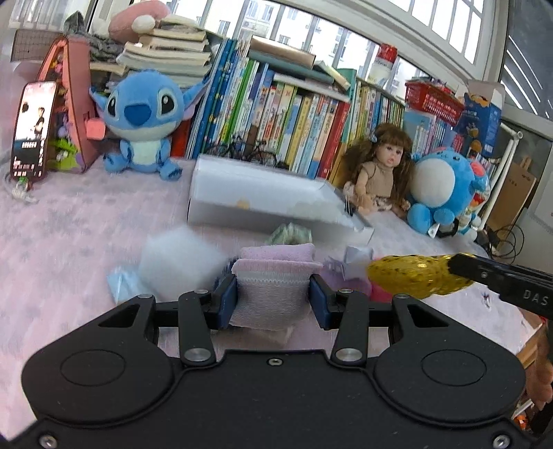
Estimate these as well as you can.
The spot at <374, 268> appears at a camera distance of 20.1 cm.
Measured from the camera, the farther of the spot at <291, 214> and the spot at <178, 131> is the spot at <178, 131>.
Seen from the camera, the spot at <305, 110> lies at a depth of 61.3 cm.
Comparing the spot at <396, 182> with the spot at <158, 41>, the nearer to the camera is the spot at <158, 41>.
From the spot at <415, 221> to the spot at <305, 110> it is 39.2 cm.
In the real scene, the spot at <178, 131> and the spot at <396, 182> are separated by 54.6 cm, point to point.
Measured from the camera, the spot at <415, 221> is 57.7 cm away.
